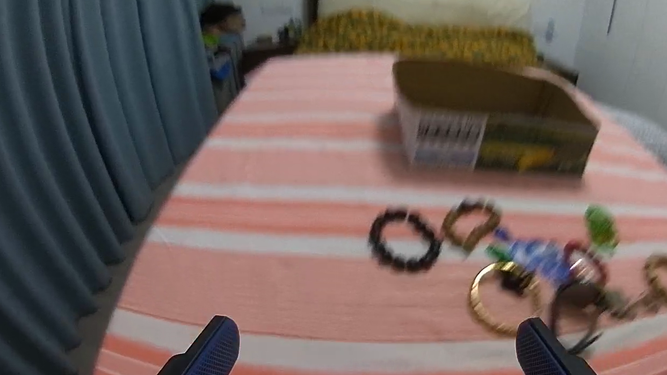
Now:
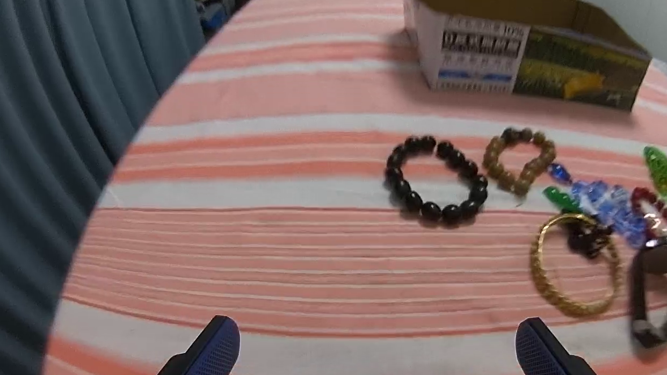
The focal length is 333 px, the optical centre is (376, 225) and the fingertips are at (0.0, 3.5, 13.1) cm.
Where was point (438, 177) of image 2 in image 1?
[406, 238]
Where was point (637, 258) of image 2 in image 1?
[555, 295]
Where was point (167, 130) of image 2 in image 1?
[202, 187]
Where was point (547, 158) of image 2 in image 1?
[492, 223]
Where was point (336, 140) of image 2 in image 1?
[334, 208]
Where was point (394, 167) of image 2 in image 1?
[375, 230]
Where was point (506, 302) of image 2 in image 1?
[449, 323]
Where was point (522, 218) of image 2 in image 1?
[466, 267]
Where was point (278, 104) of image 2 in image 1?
[291, 176]
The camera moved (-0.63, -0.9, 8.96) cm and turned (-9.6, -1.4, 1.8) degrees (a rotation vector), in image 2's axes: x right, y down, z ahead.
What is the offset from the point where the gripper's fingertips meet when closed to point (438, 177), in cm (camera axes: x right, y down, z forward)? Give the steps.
Match in image 1: (406, 238)
Lens distortion: small
Without the rotation = (406, 238) rotated by (9.6, 1.4, -1.8) degrees = (414, 181)
Shift in x = 414 − 438 = -24 px
Pixels from centre = 414 − 376 = 38 px
Depth = (focal length × move right − pixels from centre × move ahead) / shift = (333 × (-0.63) − 38 × 8.96) / (-24) = (-209.79 − 340.48) / (-24) = -550.27 / (-24) = 22.9 cm
Right of the camera = (x − centre x) × depth / focal length = (438 − 376) × 22.9 / 333 = 4.3 cm
Down from the camera = (y − centre y) × depth / focal length = (177 − 225) × 22.9 / 333 = -3.3 cm
Offset = (right, down, depth) − fingertips = (4.3, -3.3, 22.9) − (0.0, 3.5, 13.1) = (4.3, -6.8, 9.8) cm
Between the fingers? no
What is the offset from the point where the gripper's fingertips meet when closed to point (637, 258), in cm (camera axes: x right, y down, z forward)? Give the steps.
Match in image 1: (555, 295)
Lens distortion: too large to triangulate
Depth by eye ≈ 16.6 cm
Right of the camera ≈ 16.9 cm
Down from the camera ≈ 2.1 cm
Offset = (right, down, depth) − fingertips = (16.9, 2.1, 16.6) − (0.0, 3.5, 13.1) = (16.9, -1.4, 3.5) cm
Between the fingers? no
